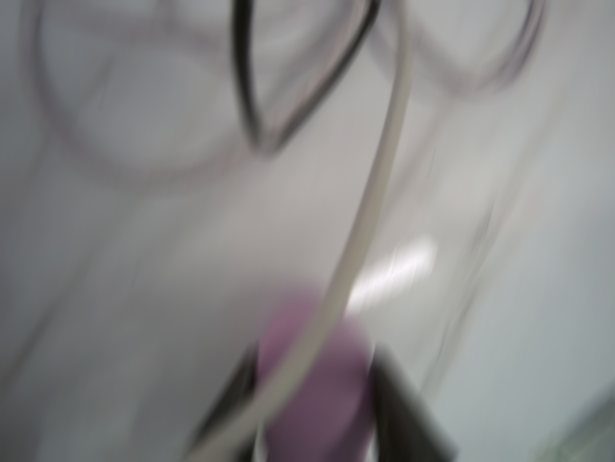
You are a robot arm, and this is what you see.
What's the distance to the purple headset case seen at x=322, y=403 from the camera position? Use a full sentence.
The distance from the camera to the purple headset case seen at x=322, y=403 is 79 mm.
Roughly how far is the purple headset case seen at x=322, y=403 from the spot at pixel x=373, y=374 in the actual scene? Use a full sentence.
The distance of the purple headset case seen at x=322, y=403 from the spot at pixel x=373, y=374 is about 20 mm.
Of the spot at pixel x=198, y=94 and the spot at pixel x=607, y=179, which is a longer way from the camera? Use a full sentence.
Seen from the camera, of the spot at pixel x=198, y=94 and the spot at pixel x=607, y=179 the further one is the spot at pixel x=607, y=179.
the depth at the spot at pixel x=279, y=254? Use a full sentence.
Relative to the camera, the spot at pixel x=279, y=254 sits at a depth of 107 mm.
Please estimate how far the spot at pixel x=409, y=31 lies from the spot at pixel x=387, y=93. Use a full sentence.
Between the spot at pixel x=409, y=31 and the spot at pixel x=387, y=93, the distance is 27 mm.
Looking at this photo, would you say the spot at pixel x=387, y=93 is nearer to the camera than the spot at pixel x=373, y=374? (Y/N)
N
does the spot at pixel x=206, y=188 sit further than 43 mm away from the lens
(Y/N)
Y
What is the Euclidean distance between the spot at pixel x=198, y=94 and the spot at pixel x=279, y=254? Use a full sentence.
Taking depth into account, the spot at pixel x=198, y=94 and the spot at pixel x=279, y=254 are 65 mm apart.
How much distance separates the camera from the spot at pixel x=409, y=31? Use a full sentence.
From where the picture was taken, the spot at pixel x=409, y=31 is about 109 mm away.
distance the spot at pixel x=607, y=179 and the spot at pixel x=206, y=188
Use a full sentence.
In the real scene, the spot at pixel x=607, y=179 and the spot at pixel x=206, y=188 are separated by 206 mm, point to point.
